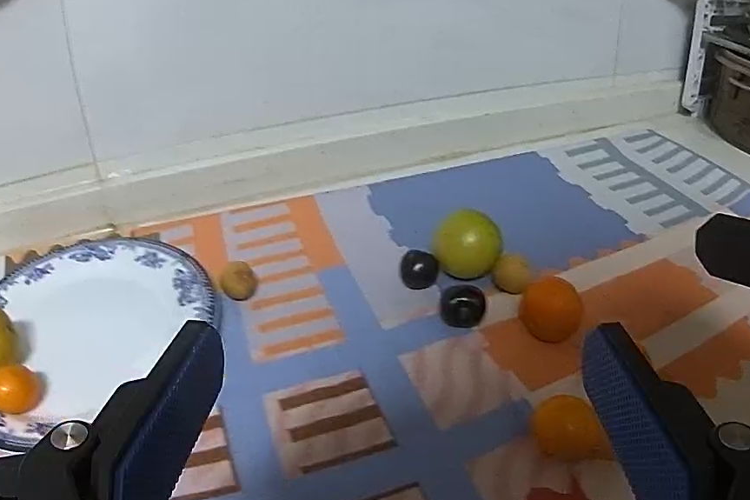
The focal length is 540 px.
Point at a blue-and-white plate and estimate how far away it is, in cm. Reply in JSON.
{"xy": [96, 310], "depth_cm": 34.4}
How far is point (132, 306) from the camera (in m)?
0.350
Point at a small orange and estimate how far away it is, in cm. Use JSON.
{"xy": [550, 307], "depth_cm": 30.9}
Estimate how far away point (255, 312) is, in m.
0.353
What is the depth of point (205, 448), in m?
0.253
